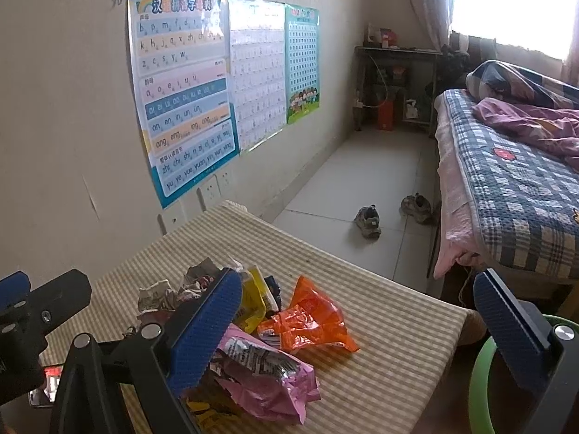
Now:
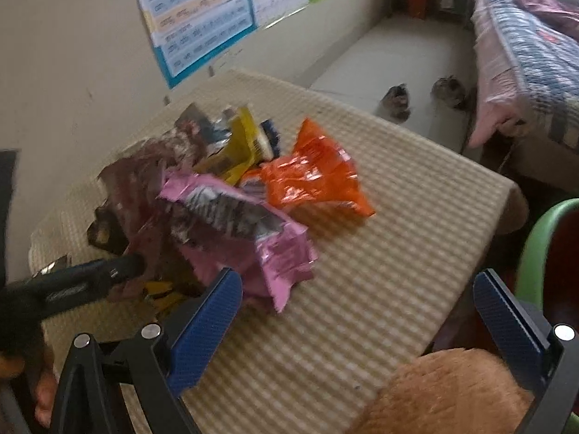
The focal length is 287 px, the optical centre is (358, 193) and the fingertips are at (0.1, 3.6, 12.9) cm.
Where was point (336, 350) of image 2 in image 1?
out of view
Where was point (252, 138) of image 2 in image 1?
[262, 295]
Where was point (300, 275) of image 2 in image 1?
[310, 398]
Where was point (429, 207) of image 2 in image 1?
[400, 341]
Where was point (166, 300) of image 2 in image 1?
[204, 415]
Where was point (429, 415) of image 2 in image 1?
out of view
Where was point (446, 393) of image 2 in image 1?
out of view
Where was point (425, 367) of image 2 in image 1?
out of view
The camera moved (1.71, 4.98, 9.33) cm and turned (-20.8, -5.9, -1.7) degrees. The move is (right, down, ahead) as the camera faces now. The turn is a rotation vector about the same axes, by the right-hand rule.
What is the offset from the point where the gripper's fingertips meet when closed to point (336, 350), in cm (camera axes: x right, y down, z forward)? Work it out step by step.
Match in image 1: out of view, so can't triangulate
Estimated depth ≈ 19.4 cm
Right of the camera ≈ -1.6 cm
Down from the camera ≈ 12.0 cm
Offset = (right, down, depth) - fingertips = (-1.6, 12.0, 19.4) - (0.1, 3.6, 12.9) = (-1.7, 8.4, 6.5) cm
Is that point where the fingertips would close? no
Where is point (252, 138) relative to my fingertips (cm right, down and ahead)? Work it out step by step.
Match in image 1: (262, 295)
Lens distortion: too large to triangulate
Estimated depth ≈ 24.9 cm
Right of the camera ≈ -9.7 cm
Down from the camera ≈ -5.1 cm
Offset = (right, down, depth) - fingertips = (-9.7, -5.1, 24.9) - (0.1, 3.6, 12.9) = (-9.8, -8.7, 12.0) cm
Is that point where the fingertips would close? no
